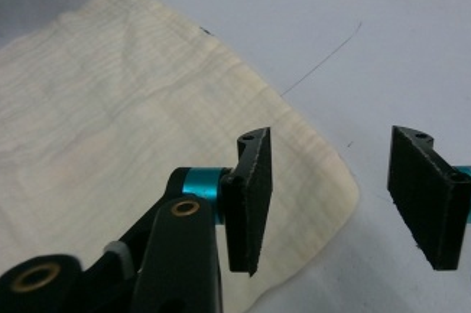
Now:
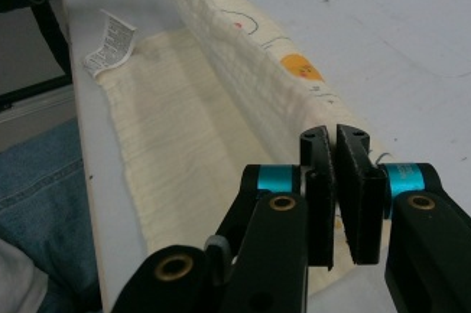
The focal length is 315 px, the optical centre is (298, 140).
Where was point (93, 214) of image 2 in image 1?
out of view
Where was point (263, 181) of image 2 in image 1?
on the gripper
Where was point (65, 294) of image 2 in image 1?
out of view
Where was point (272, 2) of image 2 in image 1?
[22, 39]
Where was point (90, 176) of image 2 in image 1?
out of view
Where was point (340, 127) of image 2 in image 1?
on the gripper
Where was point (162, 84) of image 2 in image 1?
out of view
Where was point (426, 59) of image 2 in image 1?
[202, 103]
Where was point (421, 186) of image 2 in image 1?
on the gripper
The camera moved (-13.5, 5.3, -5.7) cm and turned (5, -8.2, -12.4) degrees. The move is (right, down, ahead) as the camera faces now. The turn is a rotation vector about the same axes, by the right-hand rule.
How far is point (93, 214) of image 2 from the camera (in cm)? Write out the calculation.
In image 1: out of view, so can't triangulate
Estimated depth ~ 20.2 cm
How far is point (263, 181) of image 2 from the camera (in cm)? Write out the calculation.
In image 1: it moves with the camera, so can't triangulate
Estimated depth ~ 8.5 cm
